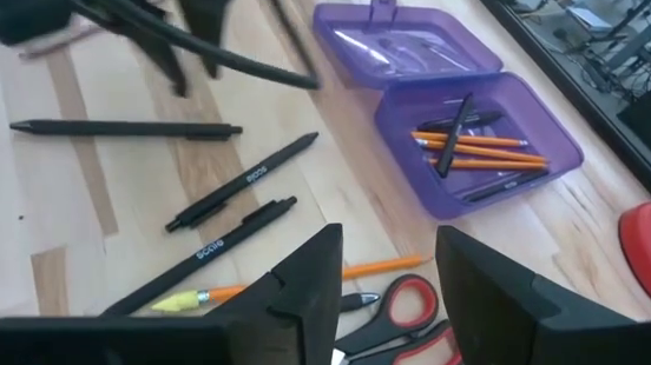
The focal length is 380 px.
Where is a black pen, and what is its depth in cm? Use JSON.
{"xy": [208, 206], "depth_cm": 26.1}
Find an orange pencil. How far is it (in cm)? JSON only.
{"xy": [475, 140], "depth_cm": 40.9}
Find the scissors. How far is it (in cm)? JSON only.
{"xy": [379, 334], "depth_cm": 25.3}
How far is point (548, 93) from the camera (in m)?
0.55
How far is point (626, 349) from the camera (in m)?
0.04
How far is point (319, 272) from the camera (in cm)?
7.5
